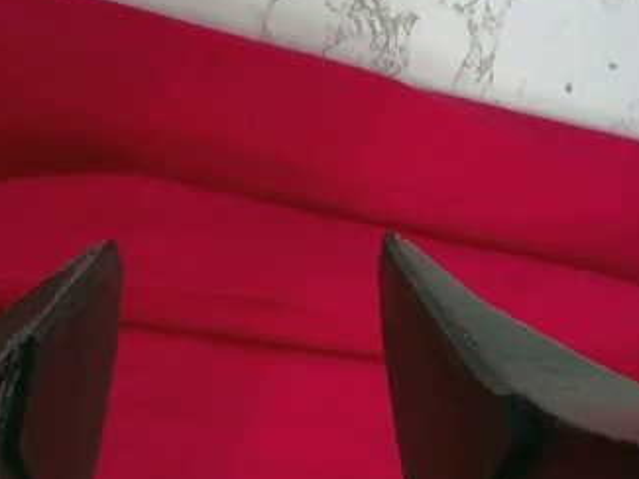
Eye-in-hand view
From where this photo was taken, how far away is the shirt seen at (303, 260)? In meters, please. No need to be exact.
Somewhere near 0.25 meters.
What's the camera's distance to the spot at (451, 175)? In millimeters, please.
It's about 270 millimeters away.
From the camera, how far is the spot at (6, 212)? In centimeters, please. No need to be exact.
Estimated at 21 centimeters.
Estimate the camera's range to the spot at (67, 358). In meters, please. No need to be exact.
The depth is 0.11 meters.
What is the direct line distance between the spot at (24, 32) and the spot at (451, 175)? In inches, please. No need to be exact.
Just about 6 inches.
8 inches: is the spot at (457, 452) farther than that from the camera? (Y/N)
N
